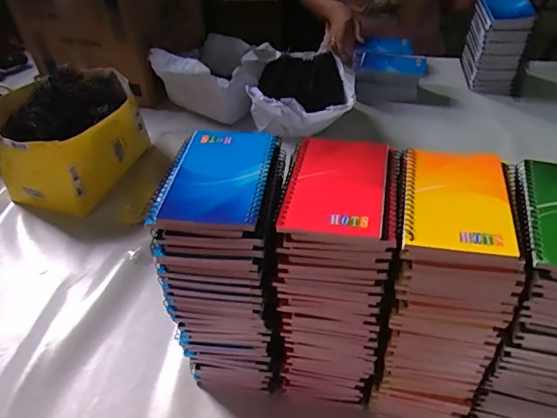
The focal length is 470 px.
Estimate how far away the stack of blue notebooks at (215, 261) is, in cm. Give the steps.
Endpoints: (217, 131), (212, 384)
Real size ≈ 27.0 cm
Size in pixels = √((217 − 212)² + (384 − 131)²) = 253 px
Distance = focal length × real size ÷ size in pixels = 470 × 27.0 ÷ 253 = 50.2 cm
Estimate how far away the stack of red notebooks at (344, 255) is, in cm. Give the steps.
Endpoints: (347, 141), (315, 399)
Real size ≈ 26.7 cm
Size in pixels = √((347 − 315)² + (399 − 141)²) = 260 px
Distance = focal length × real size ÷ size in pixels = 470 × 26.7 ÷ 260 = 48.3 cm
